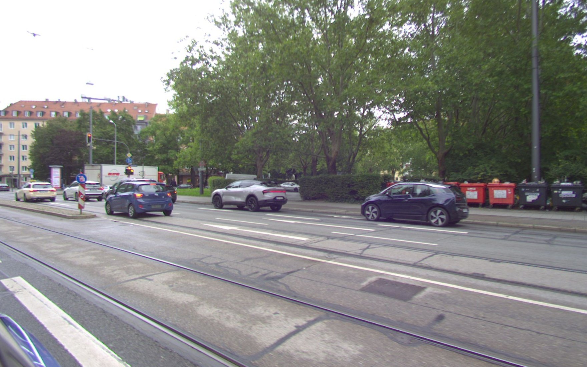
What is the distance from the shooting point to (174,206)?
46.5ft

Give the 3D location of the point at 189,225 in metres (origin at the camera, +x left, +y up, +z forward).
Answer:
(3.46, -1.36, 11.14)

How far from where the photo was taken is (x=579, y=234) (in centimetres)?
981

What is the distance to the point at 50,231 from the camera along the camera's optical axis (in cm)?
984

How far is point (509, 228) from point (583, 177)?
8.04 m

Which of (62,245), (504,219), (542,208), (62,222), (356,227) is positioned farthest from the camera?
(542,208)

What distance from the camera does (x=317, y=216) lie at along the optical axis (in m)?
15.4

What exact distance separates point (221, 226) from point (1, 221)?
890cm

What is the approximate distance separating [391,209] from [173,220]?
8361mm

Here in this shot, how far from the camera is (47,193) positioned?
24781 millimetres

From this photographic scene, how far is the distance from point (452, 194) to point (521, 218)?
168 inches

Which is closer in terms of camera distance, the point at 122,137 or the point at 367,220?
the point at 367,220

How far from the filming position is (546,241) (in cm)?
846

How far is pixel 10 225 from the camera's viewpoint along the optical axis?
11228 millimetres

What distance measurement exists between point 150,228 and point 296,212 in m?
8.69

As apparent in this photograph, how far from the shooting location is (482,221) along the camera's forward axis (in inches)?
504

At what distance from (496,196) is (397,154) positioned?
190 ft

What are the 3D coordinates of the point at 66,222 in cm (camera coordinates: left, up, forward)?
(848, -140, 1247)

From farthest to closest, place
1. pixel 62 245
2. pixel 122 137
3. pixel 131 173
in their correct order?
1. pixel 122 137
2. pixel 131 173
3. pixel 62 245

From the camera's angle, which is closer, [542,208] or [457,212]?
[457,212]

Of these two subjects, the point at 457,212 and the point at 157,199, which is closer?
the point at 457,212

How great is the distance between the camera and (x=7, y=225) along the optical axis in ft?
36.8

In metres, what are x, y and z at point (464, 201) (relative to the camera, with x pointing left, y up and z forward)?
(-5.74, -0.59, 11.20)
